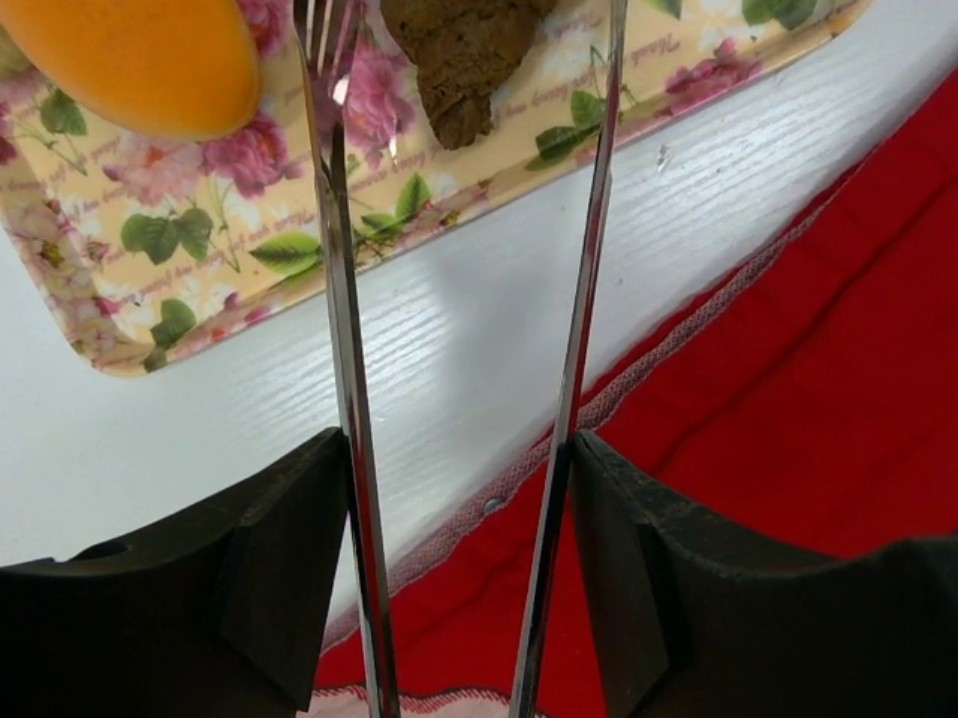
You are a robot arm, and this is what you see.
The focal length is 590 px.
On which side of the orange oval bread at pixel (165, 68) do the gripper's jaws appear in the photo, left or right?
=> Right.
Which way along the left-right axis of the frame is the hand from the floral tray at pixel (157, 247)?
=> Right.
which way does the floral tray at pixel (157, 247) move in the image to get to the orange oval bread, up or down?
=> Up.
